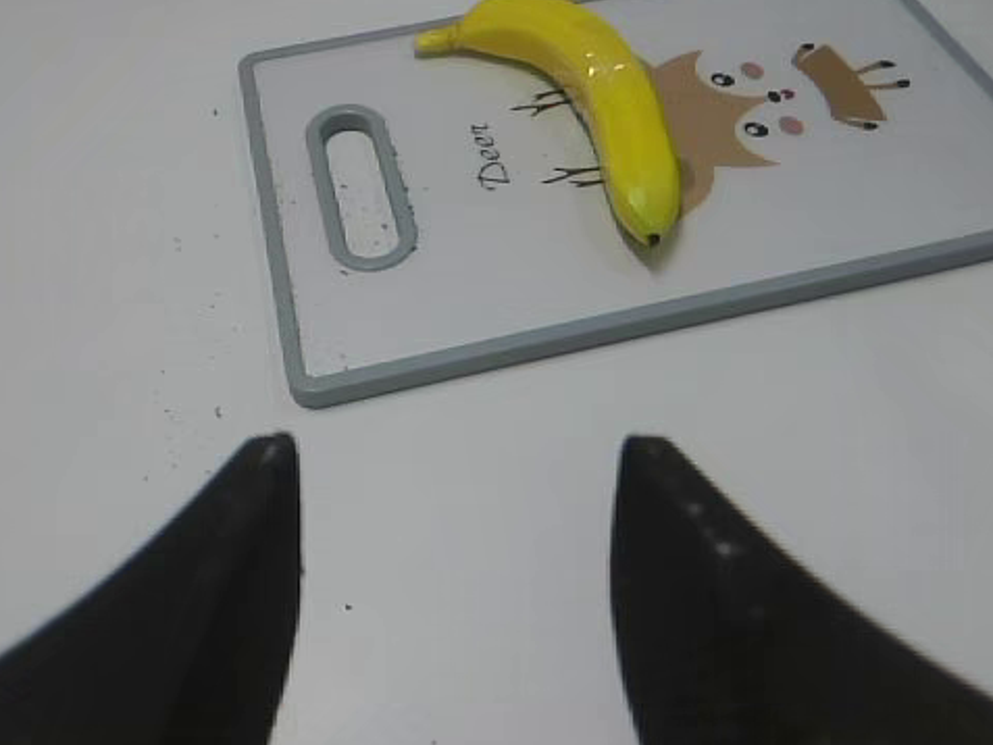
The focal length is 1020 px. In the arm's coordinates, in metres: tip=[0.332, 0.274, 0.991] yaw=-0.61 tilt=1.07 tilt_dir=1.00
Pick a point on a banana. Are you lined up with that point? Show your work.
Banana: at (552, 36)
Where the gripper would land if lowered straight down: below the picture
Gap right in the picture ≈ 0.039 m
Gap up in the picture ≈ 0.340 m
Picture right, in the arm's axes = (cos(yaw), sin(yaw)) = (cos(-0.61), sin(-0.61)) = (0.820, -0.573)
Picture up, in the arm's axes = (-sin(yaw), cos(yaw)) = (0.573, 0.820)
Move = gap right * picture right + gap up * picture up = 0.039 * (0.820, -0.573) + 0.340 * (0.573, 0.820) = (0.227, 0.256) m
New position = tip + move = (0.332, 0.274) + (0.227, 0.256) = (0.559, 0.530) m
Distance to move = sqrt(0.227^2 + 0.256^2) = 0.342 m
Lined up (within 0.02 m)? 0.342 >= 0.02, so no
